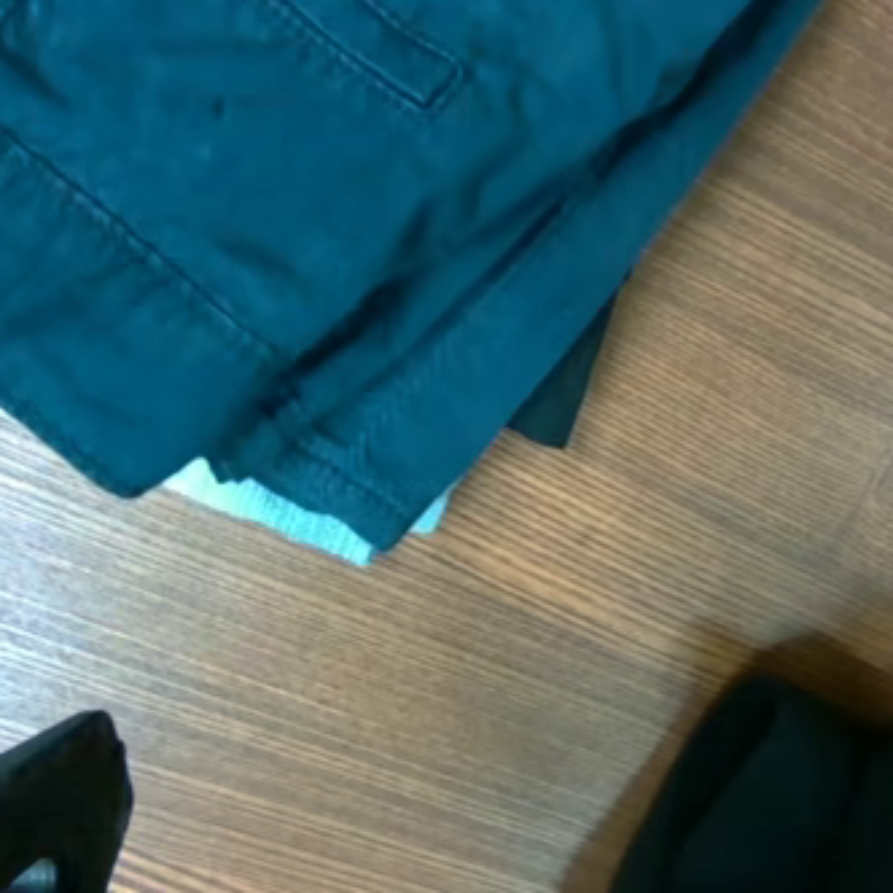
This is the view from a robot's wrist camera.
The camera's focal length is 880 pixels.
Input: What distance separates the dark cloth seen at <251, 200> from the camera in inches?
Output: 6.3 inches
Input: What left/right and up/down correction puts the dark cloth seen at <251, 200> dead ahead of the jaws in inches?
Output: 2.2 inches left, then 1.7 inches up
